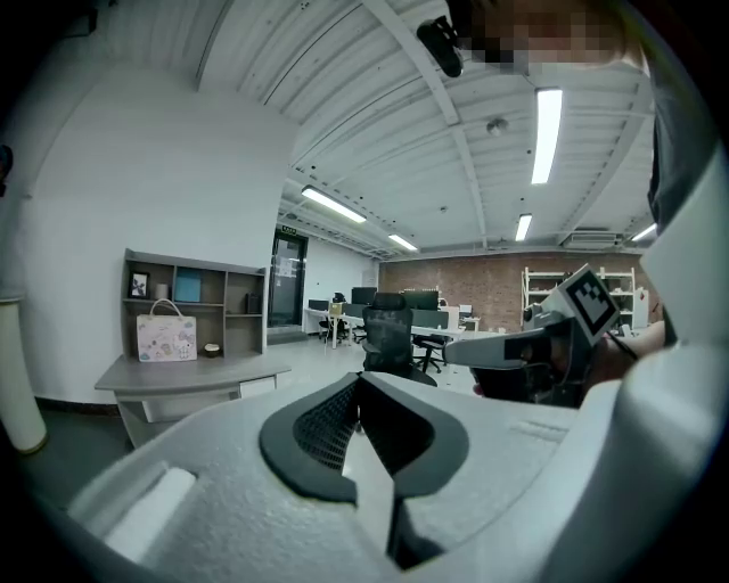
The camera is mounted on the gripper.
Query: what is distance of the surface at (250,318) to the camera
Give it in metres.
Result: The depth is 1.13 m.
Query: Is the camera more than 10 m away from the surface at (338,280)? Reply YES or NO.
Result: NO
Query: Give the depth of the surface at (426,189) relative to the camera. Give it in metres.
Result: It's 2.36 m away.
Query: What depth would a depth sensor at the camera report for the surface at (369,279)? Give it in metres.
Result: 5.56 m from the camera.
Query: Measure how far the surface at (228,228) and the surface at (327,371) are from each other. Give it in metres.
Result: roughly 2.25 m
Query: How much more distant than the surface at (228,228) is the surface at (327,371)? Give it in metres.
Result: 1.44 m behind.
